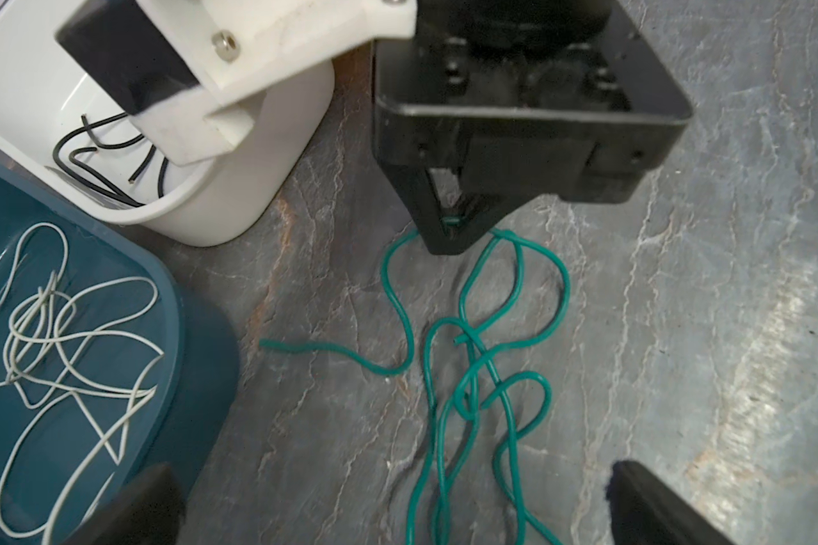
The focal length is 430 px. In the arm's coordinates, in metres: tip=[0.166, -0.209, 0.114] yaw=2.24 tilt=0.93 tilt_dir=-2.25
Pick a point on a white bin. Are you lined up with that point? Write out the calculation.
White bin: pixel (20, 95)
Going straight down, the gripper lands at: (447, 477)
Offset right in the picture ≈ -0.288 m
Offset up in the picture ≈ 0.231 m
Picture right, in the arm's axes = (cos(yaw), sin(yaw)) = (cos(2.24), sin(2.24)) = (-0.620, 0.784)
Picture up, in the arm's axes = (-sin(yaw), cos(yaw)) = (-0.784, -0.620)
Move = offset right × picture right + offset up × picture up = -0.288 × (-0.620, 0.784) + 0.231 × (-0.784, -0.620) = (-0.003, -0.369) m
Goal = tip + move = (0.166, -0.209) + (-0.003, -0.369) = (0.163, -0.578) m
Length of the move = √((-0.003)² + (-0.369)²) = 0.369 m
Lined up (within 0.02 m)? 0.369 ≥ 0.02, so no
